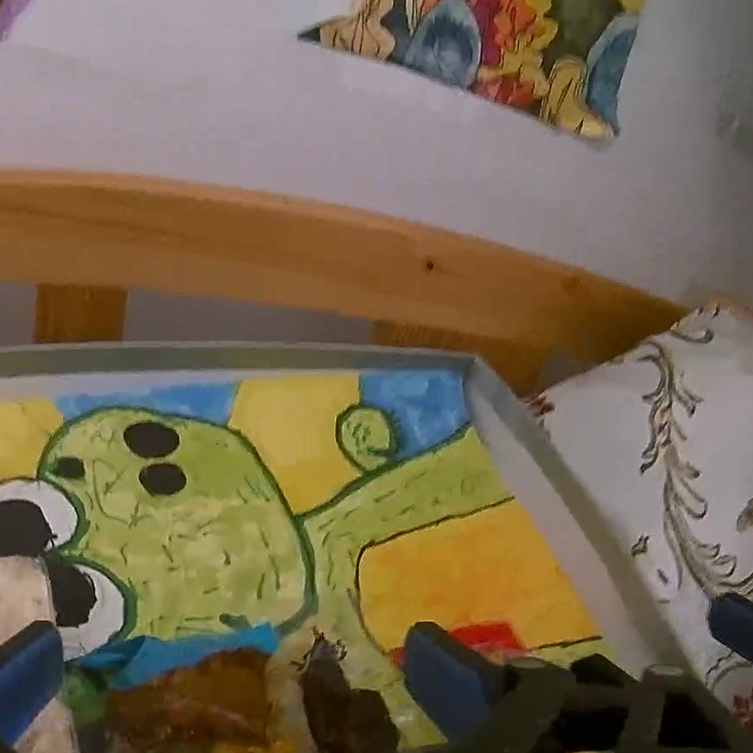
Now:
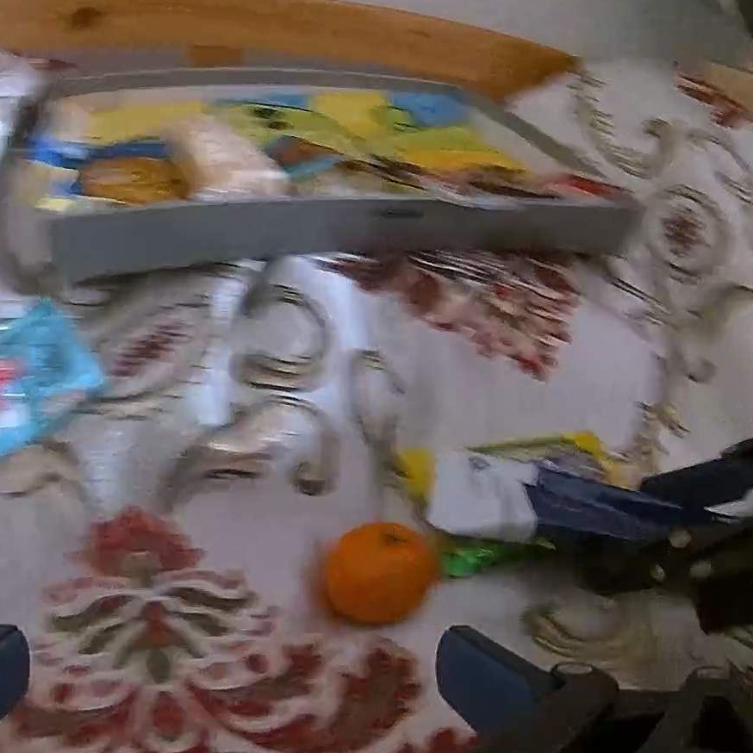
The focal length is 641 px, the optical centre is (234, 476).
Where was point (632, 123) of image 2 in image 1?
[731, 495]
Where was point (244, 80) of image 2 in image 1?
[120, 363]
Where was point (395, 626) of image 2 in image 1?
out of view
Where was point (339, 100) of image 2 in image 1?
[279, 397]
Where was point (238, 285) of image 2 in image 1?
out of view
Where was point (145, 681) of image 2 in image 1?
out of view
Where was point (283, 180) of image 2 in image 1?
out of view
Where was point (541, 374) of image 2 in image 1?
out of view
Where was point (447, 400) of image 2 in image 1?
out of view
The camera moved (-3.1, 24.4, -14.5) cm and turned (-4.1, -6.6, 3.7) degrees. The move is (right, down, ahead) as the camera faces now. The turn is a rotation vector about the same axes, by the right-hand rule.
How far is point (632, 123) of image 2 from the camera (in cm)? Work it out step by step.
Match in image 1: (731, 495)
Lens distortion: too large to triangulate
Estimated depth ≈ 36.1 cm
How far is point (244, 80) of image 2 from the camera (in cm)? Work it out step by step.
Match in image 1: (120, 363)
Lens distortion: too large to triangulate
Estimated depth ≈ 44.4 cm
